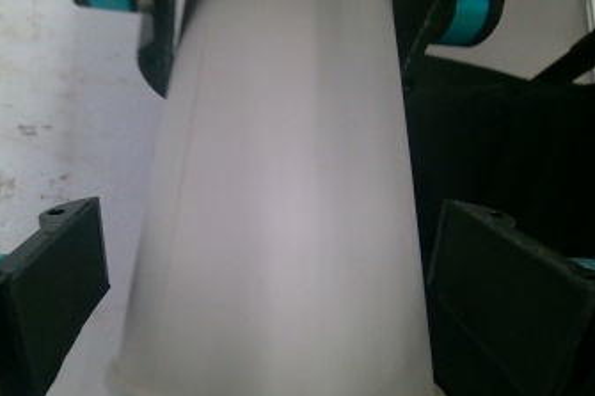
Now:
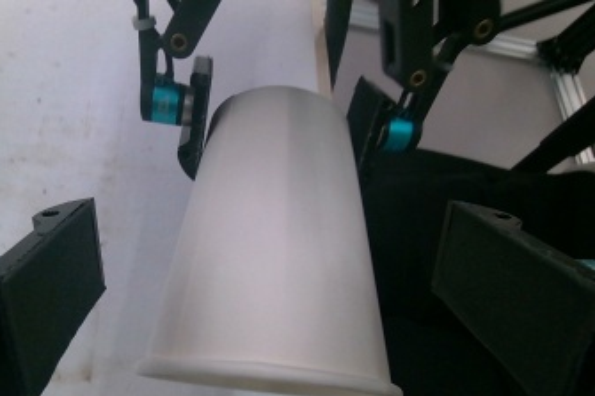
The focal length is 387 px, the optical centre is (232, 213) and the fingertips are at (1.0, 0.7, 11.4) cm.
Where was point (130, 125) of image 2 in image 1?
[90, 24]
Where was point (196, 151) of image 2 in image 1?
[164, 56]
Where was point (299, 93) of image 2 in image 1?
out of view
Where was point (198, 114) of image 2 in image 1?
[163, 1]
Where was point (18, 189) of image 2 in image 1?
out of view
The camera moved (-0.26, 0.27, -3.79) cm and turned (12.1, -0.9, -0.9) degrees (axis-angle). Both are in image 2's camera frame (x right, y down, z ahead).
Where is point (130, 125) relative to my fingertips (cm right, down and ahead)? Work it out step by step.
Match in image 1: (90, 24)
Lens distortion: small
Without the rotation = (90, 24) rotated by (-12.1, 0.9, 0.9) degrees = (109, 116)
Disparity in x = 109 - 130 = -21 px
Pixels from centre = 109 - 232 = -123 px
Depth = (focal length * move right - pixels from centre * move ahead) / disparity = (387 * (-0.26) - (-123) * (-3.79)) / (-21) = (-100.62 - 466.17) / (-21) = -566.79 / (-21) = 27.0 cm
Right of the camera = (x - centre x) * depth / focal length = (130 - 232) * 27.0 / 387 = -7.1 cm
Down from the camera = (y - centre y) * depth / focal length = (125 - 213) * 27.0 / 387 = -6.1 cm
From the fingertips = (right, down, depth) - fingertips = (-7.1, -6.1, 27.0) - (1.0, 0.7, 11.4) = (-8.1, -6.8, 15.6) cm
Would closing now pinch that exact spot? no
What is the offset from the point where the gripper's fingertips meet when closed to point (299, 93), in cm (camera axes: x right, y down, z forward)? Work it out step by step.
Match in image 1: out of view, so can't triangulate
Depth ≈ 13.1 cm
Right of the camera = (x - centre x) * depth / focal length = (299 - 232) * 13.1 / 387 = 2.3 cm
Down from the camera = (y - centre y) * depth / focal length = (93 - 213) * 13.1 / 387 = -4.1 cm
From the fingertips = (right, down, depth) - fingertips = (2.3, -4.1, 13.1) - (1.0, 0.7, 11.4) = (1.3, -4.8, 1.7) cm
Would closing now pinch that exact spot? no
